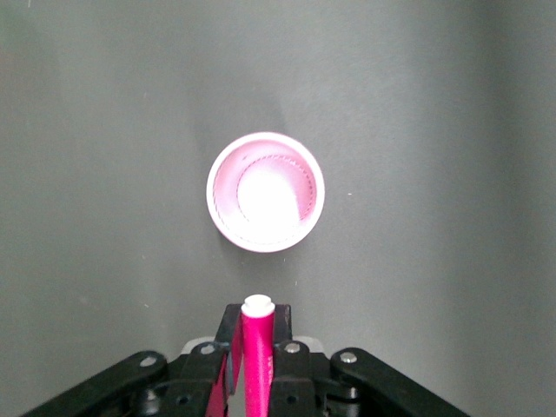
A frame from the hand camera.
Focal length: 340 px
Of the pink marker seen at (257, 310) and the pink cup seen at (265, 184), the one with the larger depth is the pink cup.
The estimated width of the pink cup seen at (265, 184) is 9 centimeters.
